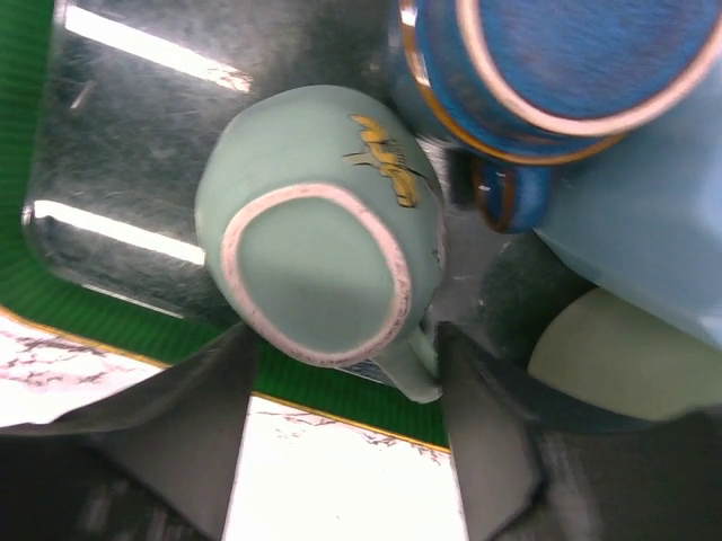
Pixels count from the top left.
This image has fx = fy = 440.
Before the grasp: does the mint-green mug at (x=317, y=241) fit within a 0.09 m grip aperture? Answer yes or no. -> Yes.
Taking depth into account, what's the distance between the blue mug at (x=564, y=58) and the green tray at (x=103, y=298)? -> 0.170 m.
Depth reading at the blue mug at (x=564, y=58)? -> 0.077 m.
